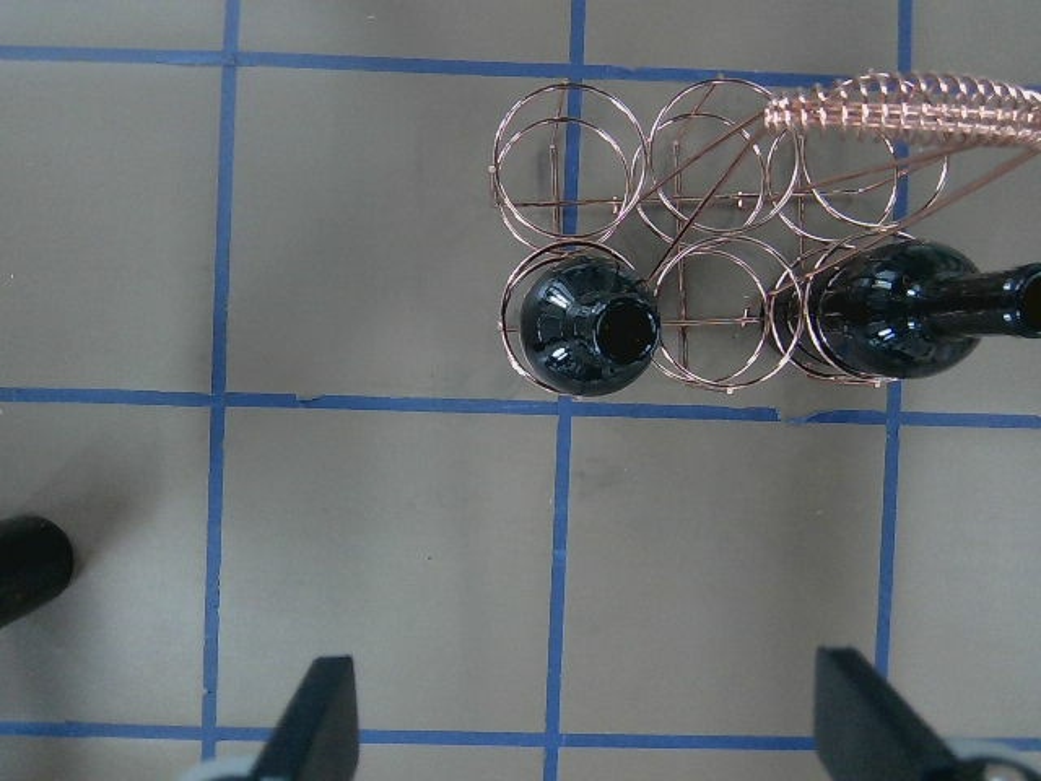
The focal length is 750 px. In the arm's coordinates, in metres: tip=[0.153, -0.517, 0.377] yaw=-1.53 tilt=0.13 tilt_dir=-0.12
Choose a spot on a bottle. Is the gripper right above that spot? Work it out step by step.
Bottle: at (591, 326)
Where the gripper would land: (533, 489)
Gap right in the image: about 0.017 m
Gap up in the image: about 0.086 m
Image right, in the arm's axes = (cos(yaw), sin(yaw)) = (cos(-1.53), sin(-1.53)) = (0.041, -0.999)
Image up, in the arm's axes = (-sin(yaw), cos(yaw)) = (0.999, 0.041)
Move = gap right * image right + gap up * image up = 0.017 * (0.041, -0.999) + 0.086 * (0.999, 0.041) = (0.087, -0.013) m
Target = tip + move = (0.153, -0.517) + (0.087, -0.013) = (0.240, -0.530) m
Distance to move = sqrt(0.087^2 + (-0.013)^2) = 0.088 m
Lined up (within 0.02 m)? 0.088 >= 0.02, so no
